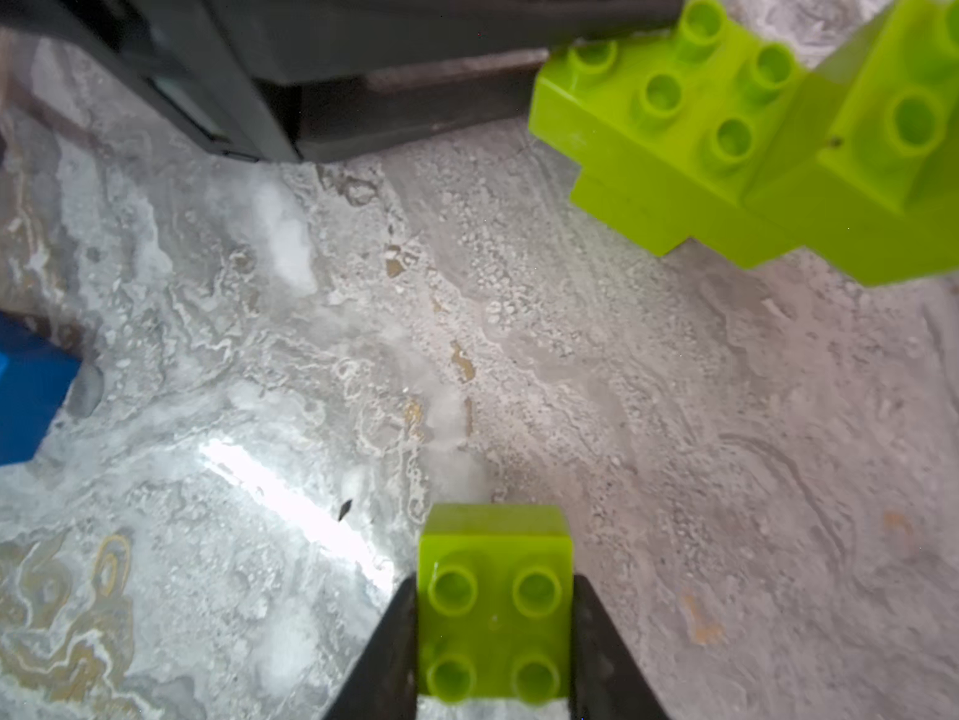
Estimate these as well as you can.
Once the picture is rotated 180 degrees, which would have the smaller top-origin y pixel value, the green lego brick at column 494, row 553 or the stepped lime green lego assembly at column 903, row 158? -> the green lego brick
As the camera sees it, on which side, left or right, is the green lego brick at column 494, row 553 free to be touched without a sideways swipe also catching the stepped lime green lego assembly? -> left
After mirroring the image left-to-right, on which side of the gripper, left or right, would the stepped lime green lego assembly sit? -> left
Slicing the image top to bottom at a point between the lime green brick at column 663, row 109 and the green lego brick at column 494, row 553, would the green lego brick at column 494, row 553 be in the left or right half? -> left
If y counts upward from the bottom of the image, does max(y of the stepped lime green lego assembly, y of the green lego brick at column 494, row 553) equal the y of the stepped lime green lego assembly? -> yes
